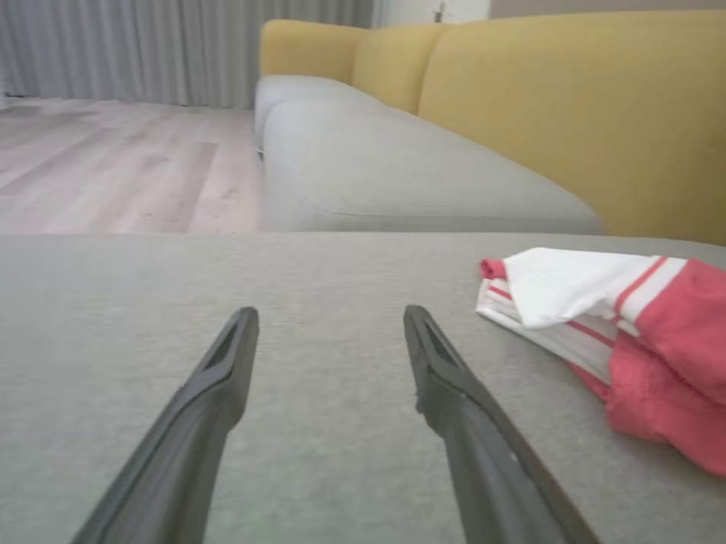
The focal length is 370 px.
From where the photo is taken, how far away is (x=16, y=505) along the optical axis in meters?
0.12

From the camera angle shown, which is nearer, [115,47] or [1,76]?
[1,76]

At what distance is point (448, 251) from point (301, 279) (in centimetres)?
15.2

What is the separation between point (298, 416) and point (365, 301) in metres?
0.11

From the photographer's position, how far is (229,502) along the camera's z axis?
0.14m

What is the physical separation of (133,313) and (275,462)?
0.459 feet

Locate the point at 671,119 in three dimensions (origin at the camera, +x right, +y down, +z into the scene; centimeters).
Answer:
(50.6, -25.1, 64.1)

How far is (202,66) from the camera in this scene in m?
2.94

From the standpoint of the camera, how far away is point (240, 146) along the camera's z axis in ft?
6.75

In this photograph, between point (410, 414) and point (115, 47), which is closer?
point (410, 414)

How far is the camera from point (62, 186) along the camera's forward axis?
128.4 cm

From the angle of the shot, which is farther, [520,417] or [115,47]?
[115,47]

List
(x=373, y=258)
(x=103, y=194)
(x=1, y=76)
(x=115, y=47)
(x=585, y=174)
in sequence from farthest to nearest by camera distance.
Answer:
1. (x=115, y=47)
2. (x=1, y=76)
3. (x=103, y=194)
4. (x=585, y=174)
5. (x=373, y=258)

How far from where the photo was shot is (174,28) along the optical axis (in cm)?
276.6

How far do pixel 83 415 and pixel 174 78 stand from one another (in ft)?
11.57

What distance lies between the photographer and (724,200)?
25.35 inches

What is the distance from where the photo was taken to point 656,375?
0.602 feet

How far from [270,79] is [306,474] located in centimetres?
234.7

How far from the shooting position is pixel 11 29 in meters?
2.49

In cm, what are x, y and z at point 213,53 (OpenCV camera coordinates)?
(-119.9, -176.7, 291.7)

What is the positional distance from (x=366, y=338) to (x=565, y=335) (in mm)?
121

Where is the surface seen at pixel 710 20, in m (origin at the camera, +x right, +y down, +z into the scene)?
(0.561, -0.407, 0.619)

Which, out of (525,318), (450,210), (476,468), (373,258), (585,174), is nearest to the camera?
(476,468)
